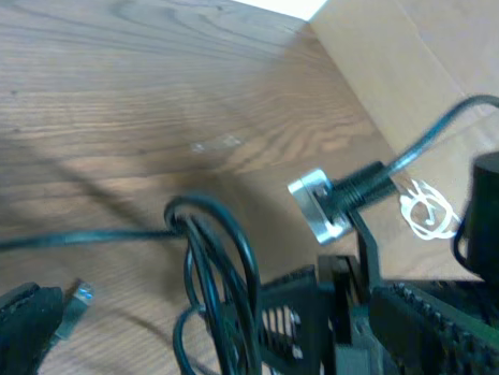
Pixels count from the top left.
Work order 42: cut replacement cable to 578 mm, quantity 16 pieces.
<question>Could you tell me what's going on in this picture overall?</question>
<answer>Dark cables are looped and bundled in front of a brown surface, with a metal-ended connector near the middle. Black mechanical parts fill the lower right, and a small white tangled strand lies off to the right.</answer>
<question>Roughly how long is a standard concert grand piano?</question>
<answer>A concert grand piano is usually about 2.7 metres (9 feet) long.</answer>
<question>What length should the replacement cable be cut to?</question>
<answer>578 mm</answer>
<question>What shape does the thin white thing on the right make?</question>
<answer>Tangled loops</answer>
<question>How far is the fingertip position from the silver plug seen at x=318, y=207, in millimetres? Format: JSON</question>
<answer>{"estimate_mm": 115}</answer>
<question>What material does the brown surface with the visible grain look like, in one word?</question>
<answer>Wood</answer>
